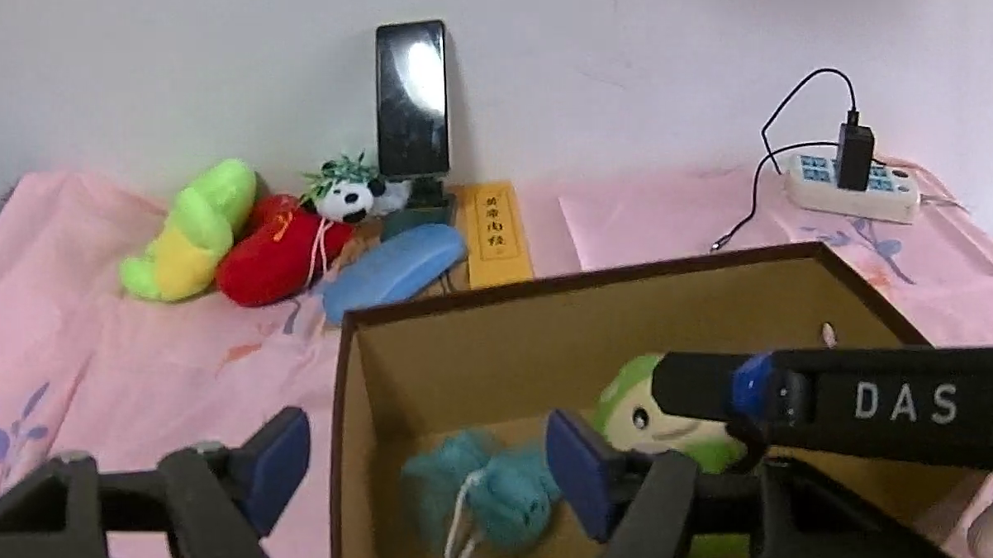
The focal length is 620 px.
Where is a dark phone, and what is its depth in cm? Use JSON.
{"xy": [411, 96], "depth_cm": 57.6}
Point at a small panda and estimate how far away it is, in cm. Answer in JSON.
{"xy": [349, 200], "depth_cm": 57.5}
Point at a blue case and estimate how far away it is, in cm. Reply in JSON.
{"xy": [395, 270], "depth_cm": 49.0}
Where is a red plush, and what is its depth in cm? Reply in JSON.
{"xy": [279, 257], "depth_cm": 53.8}
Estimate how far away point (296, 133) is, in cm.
64.3
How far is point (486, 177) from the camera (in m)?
0.674
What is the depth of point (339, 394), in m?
0.281
